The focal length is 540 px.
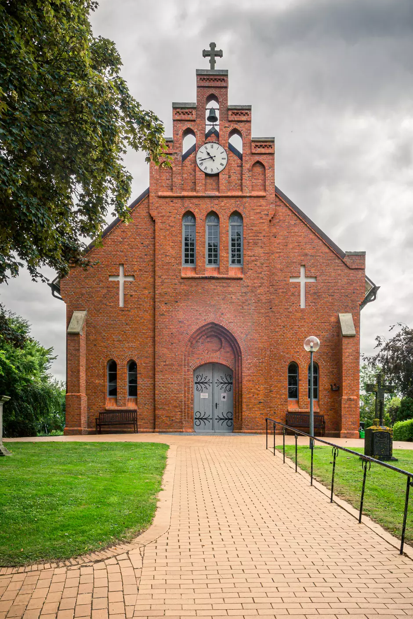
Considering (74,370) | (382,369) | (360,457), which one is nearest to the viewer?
(360,457)

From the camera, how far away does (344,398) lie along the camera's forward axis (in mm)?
20278

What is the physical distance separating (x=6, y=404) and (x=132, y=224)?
8232mm

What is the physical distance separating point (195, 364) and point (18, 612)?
16.4m

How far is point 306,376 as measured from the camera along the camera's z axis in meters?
20.9

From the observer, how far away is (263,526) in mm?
7294

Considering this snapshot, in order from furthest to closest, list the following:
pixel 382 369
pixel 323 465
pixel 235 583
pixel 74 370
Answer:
pixel 382 369
pixel 74 370
pixel 323 465
pixel 235 583

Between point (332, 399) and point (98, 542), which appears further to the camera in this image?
point (332, 399)

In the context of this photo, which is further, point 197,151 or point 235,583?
point 197,151

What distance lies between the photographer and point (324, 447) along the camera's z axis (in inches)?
678

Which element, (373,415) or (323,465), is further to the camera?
(373,415)

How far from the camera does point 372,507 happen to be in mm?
8231

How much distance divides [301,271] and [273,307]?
71.1 inches

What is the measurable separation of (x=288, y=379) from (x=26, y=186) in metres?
14.1

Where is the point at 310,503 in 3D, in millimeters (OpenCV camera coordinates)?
(1654, 3093, 8645)

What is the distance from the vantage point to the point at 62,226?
11187mm

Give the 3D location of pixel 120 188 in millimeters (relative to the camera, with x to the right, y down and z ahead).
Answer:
(-1847, -2602, 11555)

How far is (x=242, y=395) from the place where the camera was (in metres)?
20.4

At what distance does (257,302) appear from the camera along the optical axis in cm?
2073

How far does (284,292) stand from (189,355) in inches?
175

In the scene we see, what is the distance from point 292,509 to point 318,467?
146 inches

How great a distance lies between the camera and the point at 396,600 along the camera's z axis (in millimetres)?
4899

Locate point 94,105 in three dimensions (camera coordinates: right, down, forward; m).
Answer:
(-1.95, -3.56, 9.38)
